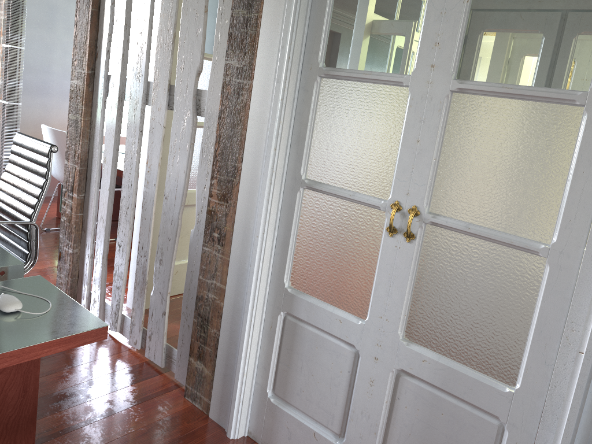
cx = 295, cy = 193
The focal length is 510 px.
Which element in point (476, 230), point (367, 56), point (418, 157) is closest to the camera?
point (476, 230)

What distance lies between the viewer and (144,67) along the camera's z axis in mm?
2530

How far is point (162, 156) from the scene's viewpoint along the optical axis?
120 inches

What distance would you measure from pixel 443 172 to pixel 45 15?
5001 millimetres

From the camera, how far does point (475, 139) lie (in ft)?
4.95

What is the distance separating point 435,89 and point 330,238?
2.10ft

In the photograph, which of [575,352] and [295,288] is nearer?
[575,352]

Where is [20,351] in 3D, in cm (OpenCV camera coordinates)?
(-66, 38, 123)

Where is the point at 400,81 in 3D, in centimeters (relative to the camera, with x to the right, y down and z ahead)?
(34, -36, 164)

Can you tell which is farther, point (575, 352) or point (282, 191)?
point (282, 191)

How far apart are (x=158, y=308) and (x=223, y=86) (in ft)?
3.82

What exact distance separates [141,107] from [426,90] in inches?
60.3

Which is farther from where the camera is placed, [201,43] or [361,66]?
[201,43]

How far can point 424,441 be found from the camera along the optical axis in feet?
5.41

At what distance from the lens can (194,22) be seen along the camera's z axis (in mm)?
2273

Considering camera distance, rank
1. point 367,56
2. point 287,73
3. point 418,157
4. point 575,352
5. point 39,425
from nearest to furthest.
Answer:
point 575,352 → point 418,157 → point 367,56 → point 287,73 → point 39,425

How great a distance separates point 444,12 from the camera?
1537mm

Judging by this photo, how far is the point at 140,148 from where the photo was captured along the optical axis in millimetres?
2600

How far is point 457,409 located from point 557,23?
1152 millimetres

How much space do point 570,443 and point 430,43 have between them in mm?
1164

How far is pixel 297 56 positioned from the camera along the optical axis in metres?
1.88

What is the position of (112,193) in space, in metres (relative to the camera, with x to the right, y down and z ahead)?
(-1.00, 0.00, 2.78)

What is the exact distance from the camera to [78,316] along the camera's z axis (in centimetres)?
143
